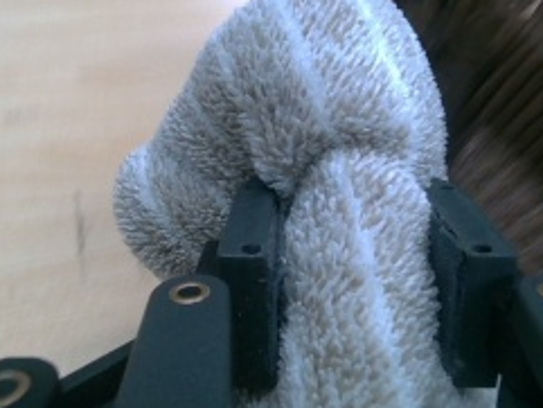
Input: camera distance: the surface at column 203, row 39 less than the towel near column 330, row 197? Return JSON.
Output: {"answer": false}
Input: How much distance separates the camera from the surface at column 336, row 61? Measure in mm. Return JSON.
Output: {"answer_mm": 90}
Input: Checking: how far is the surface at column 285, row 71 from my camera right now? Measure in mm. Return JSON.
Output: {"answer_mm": 91}
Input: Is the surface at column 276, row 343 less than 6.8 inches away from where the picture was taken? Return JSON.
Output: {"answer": true}
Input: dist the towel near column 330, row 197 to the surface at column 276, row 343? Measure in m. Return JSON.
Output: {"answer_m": 0.027}
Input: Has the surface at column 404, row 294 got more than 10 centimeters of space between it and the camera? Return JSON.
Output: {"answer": false}
